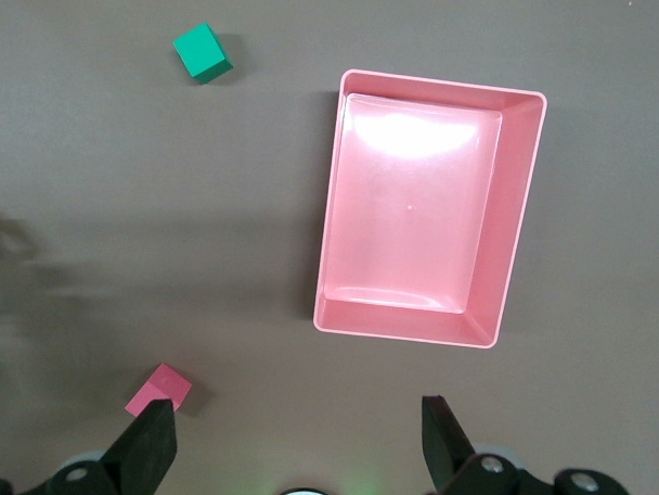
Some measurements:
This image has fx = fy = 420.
[request] Distance of the pink bin at 516,227 relative to the point at 219,456 in centimeters?
[reply] About 60.3 centimetres
[request] Distance of the point at 70,396 relative to the point at 265,240 in centimeters?
[reply] About 43.0 centimetres
[request] Distance of the point at 476,242 relative to the point at 363,284 in centimeters?
[reply] About 18.0 centimetres
[request] Distance of the point at 501,444 relative to the point at 603,415 in centimeters?
[reply] About 17.3 centimetres
[request] How far away from the viewer does the pink bin at 516,227 sit in centimeters?
[reply] About 53.3 centimetres
[request] Camera distance of the point at 363,284 in centimeters?
[reply] About 64.5 centimetres
[request] How far back from the lens is the point at 219,456 in centimeters?
[reply] About 71.5 centimetres
